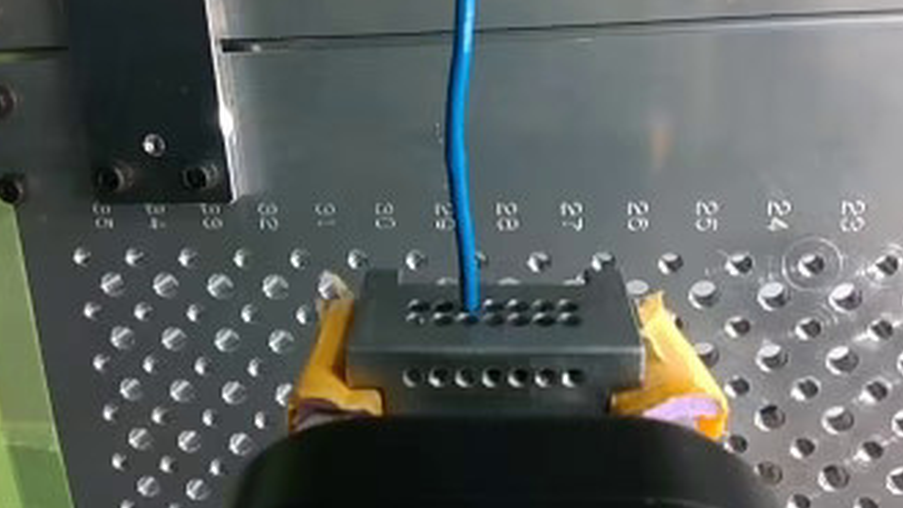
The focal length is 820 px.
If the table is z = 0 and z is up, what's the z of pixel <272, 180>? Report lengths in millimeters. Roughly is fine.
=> 0
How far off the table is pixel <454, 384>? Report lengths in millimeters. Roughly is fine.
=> 148
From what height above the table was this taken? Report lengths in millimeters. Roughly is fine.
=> 244
